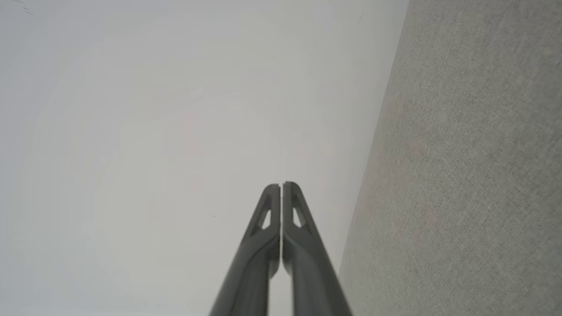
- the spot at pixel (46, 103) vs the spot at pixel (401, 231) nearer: The spot at pixel (401, 231)
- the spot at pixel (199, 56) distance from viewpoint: 48.3 centimetres
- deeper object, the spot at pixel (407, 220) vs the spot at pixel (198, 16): The spot at pixel (198, 16)
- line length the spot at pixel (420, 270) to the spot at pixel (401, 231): 4.6 centimetres
